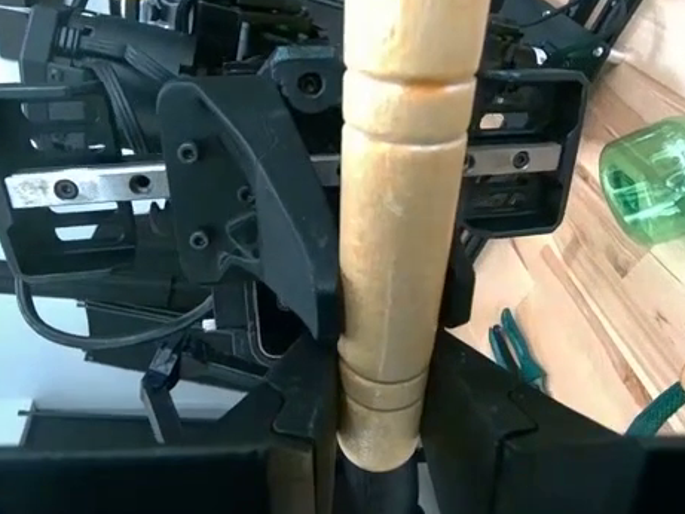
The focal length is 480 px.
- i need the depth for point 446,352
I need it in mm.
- about 85 mm
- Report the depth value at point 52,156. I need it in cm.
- about 13.9 cm
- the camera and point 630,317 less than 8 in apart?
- no
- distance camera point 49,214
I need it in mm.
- about 143 mm
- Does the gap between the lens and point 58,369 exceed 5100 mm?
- no
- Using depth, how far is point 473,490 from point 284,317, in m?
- about 0.126 m
